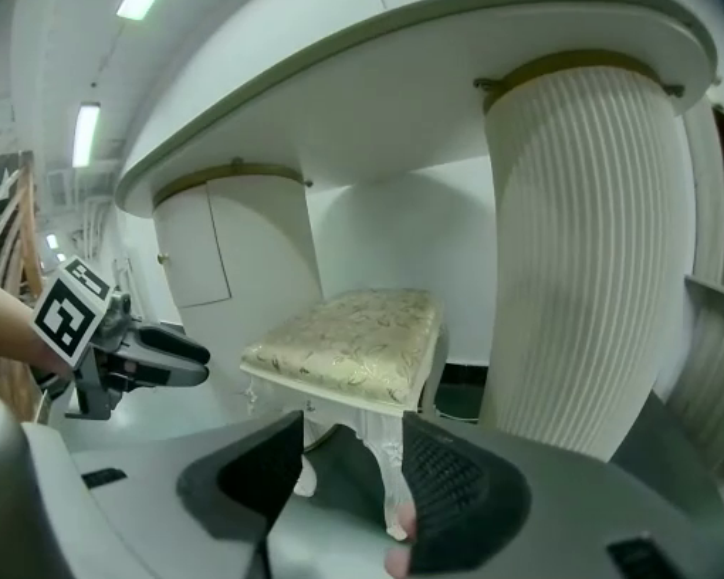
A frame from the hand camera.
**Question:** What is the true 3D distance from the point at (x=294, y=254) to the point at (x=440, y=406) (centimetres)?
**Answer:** It's about 66.5 cm.

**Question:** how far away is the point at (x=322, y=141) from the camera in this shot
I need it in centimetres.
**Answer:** 32.9 cm or so.

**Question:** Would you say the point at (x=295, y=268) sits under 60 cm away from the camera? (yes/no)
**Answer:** yes

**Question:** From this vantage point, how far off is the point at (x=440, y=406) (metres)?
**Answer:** The point at (x=440, y=406) sits about 0.654 m away.

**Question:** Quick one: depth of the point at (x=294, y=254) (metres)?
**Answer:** Around 0.454 m.

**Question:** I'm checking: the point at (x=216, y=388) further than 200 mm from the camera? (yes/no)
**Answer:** yes

